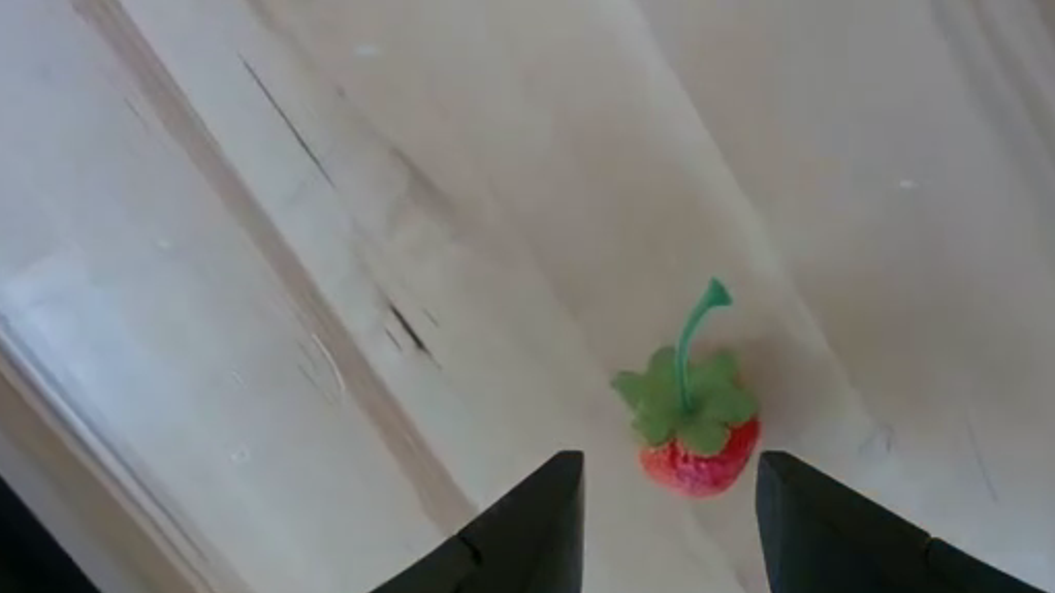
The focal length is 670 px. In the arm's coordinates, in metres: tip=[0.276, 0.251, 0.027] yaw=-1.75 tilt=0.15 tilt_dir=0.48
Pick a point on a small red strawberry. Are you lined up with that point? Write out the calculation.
Small red strawberry: pixel (694, 430)
Where the gripper would land: (685, 437)
Offset right in the image: about 0.002 m
Offset up in the image: about 0.001 m
Image right, in the arm's axes = (cos(yaw), sin(yaw)) = (cos(-1.75), sin(-1.75)) = (-0.178, -0.984)
Image up, in the arm's axes = (-sin(yaw), cos(yaw)) = (0.984, -0.178)
Move = offset right * image right + offset up * image up = 0.002 * (-0.178, -0.984) + 0.001 * (0.984, -0.178) = (0.001, -0.002) m
Goal = tip + move = (0.276, 0.251) + (0.001, -0.002) = (0.277, 0.249) m
Length of the move = sqrt(0.001^2 + (-0.002)^2) = 0.002 m
Lined up (within 0.02 m)? 0.002 < 0.02, so yes
